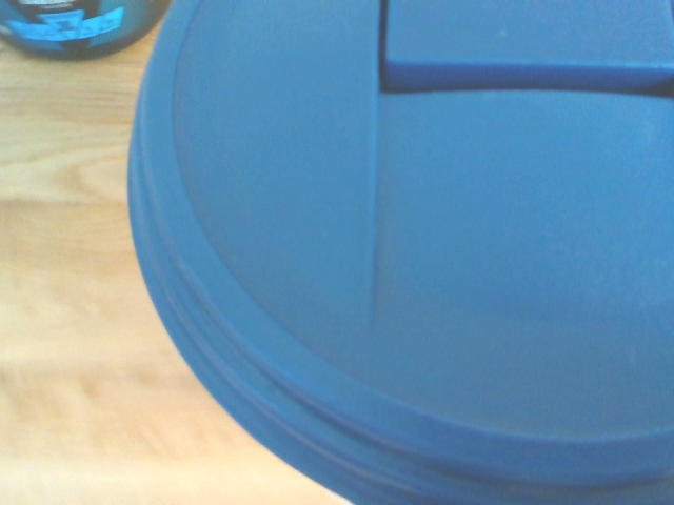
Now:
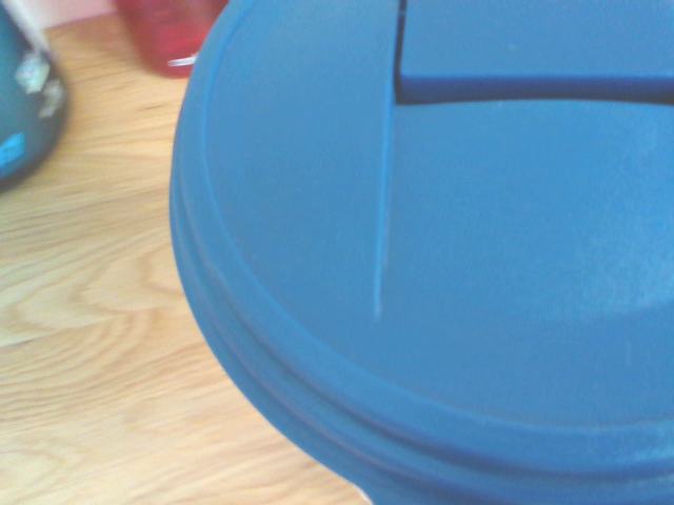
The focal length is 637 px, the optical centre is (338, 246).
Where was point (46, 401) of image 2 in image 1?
[88, 259]
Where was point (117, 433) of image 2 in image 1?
[145, 305]
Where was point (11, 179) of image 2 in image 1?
[98, 48]
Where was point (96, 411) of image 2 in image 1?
[130, 281]
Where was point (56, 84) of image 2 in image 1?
out of view
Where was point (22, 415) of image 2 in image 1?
[64, 265]
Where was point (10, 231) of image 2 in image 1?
[86, 97]
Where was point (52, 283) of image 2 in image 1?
[115, 155]
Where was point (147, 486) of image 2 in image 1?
[162, 358]
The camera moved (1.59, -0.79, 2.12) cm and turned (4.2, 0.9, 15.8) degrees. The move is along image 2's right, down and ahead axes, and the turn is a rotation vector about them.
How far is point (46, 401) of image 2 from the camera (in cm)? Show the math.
Same point in image 1: (88, 259)
Lens distortion: small
With the camera's turn undone = (88, 259) rotated by (-4.2, -0.9, -15.8) degrees = (94, 376)
Shift in x = 94 − 46 = 48 px
Pixels from centre = 94 − 338 = -244 px
Depth = (focal length × move right − pixels from centre × move ahead) ÷ shift = (637 × 1.59 − (-244) × 2.12) ÷ 48 = (1012.83 − (-517.28)) ÷ 48 = 1530.11 ÷ 48 = 31.9 cm
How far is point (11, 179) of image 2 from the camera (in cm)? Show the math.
Same point in image 1: (98, 48)
Lens distortion: small
With the camera's turn undone = (98, 48) rotated by (-4.2, -0.9, -15.8) degrees = (52, 169)
Shift in x = 52 − 11 = 41 px
Pixels from centre = 52 − 338 = -286 px
Depth = (focal length × move right − pixels from centre × move ahead) ÷ shift = (637 × 1.59 − (-286) × 2.12) ÷ 41 = (1012.83 − (-606.32)) ÷ 41 = 1619.15 ÷ 41 = 39.5 cm
